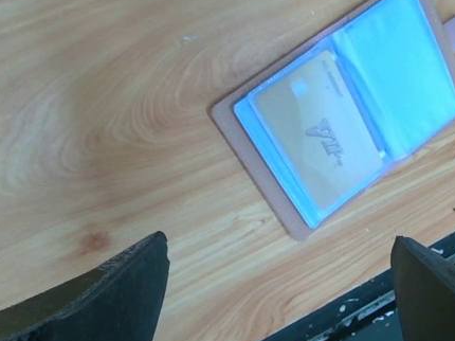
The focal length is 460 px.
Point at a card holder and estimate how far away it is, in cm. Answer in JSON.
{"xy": [335, 113], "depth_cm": 28.2}
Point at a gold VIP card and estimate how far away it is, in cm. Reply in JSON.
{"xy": [307, 110], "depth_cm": 27.5}
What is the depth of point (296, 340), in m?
0.333
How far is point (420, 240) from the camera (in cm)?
34.3
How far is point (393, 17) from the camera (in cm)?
28.0
